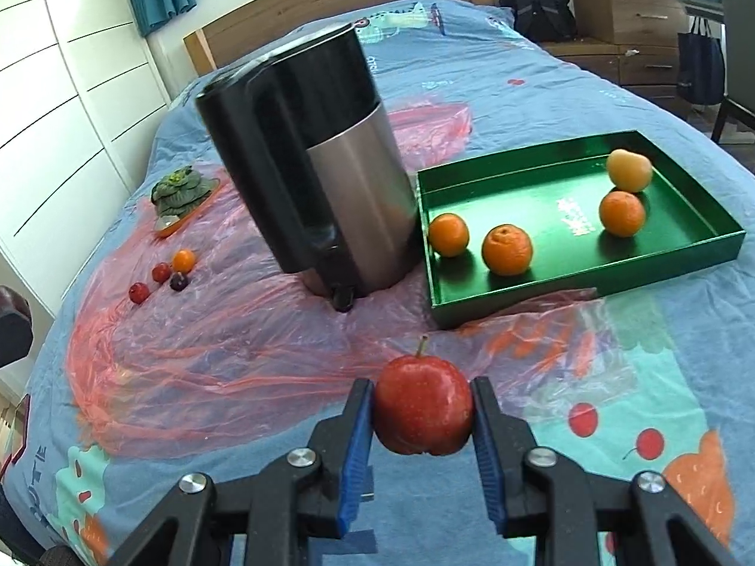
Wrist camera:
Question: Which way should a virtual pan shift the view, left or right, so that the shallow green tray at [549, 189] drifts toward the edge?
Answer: Left

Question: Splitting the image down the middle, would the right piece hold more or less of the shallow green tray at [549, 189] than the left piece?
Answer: More

